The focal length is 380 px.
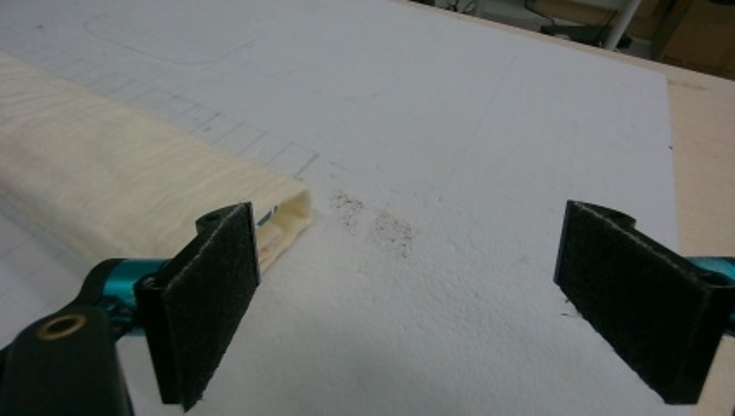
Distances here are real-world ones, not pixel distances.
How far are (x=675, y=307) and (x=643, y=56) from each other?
2.422m

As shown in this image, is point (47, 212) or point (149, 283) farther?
point (47, 212)

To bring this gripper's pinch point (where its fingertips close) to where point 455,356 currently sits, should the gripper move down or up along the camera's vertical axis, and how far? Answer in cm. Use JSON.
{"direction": "down", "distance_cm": 5.1}

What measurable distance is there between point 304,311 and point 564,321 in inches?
4.33

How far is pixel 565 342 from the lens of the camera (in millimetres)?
153

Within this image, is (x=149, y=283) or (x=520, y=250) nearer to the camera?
(x=149, y=283)

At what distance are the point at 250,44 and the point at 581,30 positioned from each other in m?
2.206

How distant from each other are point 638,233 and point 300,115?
0.211 m

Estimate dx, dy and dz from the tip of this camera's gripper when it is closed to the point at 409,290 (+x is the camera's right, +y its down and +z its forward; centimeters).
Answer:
(1.0, 3.0, 5.3)

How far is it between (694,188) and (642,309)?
0.216 meters

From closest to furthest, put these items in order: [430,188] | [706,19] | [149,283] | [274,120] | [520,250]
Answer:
[149,283] < [520,250] < [430,188] < [274,120] < [706,19]

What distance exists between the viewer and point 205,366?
7.3cm

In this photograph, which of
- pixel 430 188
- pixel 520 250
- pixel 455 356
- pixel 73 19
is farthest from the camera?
pixel 73 19

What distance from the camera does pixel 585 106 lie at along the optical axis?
28.2 centimetres

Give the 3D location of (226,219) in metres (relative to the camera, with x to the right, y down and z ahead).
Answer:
(-0.033, 0.003, 0.087)

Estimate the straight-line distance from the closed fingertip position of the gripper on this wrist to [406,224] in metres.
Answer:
0.080

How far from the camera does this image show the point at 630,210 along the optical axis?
208 millimetres

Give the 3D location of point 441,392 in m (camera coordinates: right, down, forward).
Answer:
(0.027, 0.068, 0.137)

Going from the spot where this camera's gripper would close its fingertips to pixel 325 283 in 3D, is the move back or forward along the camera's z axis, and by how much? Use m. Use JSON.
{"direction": "forward", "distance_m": 0.053}

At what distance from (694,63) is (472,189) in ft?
7.481

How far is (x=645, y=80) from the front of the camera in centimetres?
31.7

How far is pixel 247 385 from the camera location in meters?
0.134

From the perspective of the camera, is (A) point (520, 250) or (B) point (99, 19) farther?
(B) point (99, 19)

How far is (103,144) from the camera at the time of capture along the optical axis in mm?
184

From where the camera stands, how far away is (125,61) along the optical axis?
28.7 cm

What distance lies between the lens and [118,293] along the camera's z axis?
0.232ft

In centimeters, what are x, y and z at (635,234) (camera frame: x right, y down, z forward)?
(5.4, 0.6, 7.6)
